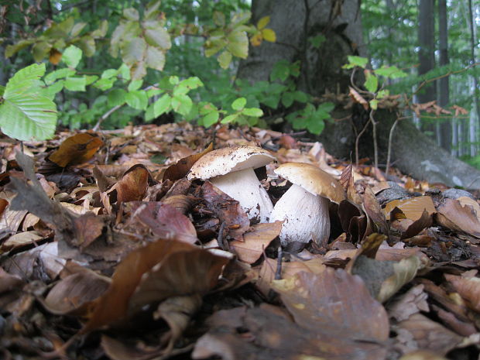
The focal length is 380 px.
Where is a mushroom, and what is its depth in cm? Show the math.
Position in the image: (238, 176)
Edges: (207, 152), (272, 206)
Size in pixels = √((272 − 207)² + (206 − 152)²) = 85 px
True size ≈ 8.2 cm
Depth = focal length × true size / size in pixels = 380 × 8.2 / 85 = 36.7 cm
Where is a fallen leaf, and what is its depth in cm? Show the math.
Position in the image: (166, 221)
Edges: (134, 205), (197, 238)
Size in pixels = √((197 − 134)² + (238 − 205)²) = 71 px
True size ≈ 5.3 cm
Depth = focal length × true size / size in pixels = 380 × 5.3 / 71 = 28.4 cm
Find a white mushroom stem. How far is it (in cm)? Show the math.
Position in the image: (246, 193)
Edges: (222, 175), (269, 213)
Size in pixels = √((269 − 222)² + (213 − 175)²) = 60 px
True size ≈ 6.0 cm
Depth = focal length × true size / size in pixels = 380 × 6.0 / 60 = 38.0 cm
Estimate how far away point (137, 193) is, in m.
0.343
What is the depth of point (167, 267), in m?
0.205
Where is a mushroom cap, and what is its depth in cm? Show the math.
Position in the image: (229, 161)
Edges: (190, 170), (269, 152)
Size in pixels = √((269 − 190)² + (170 − 152)²) = 81 px
True size ≈ 7.5 cm
Depth = focal length × true size / size in pixels = 380 × 7.5 / 81 = 35.2 cm
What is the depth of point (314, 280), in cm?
24.2
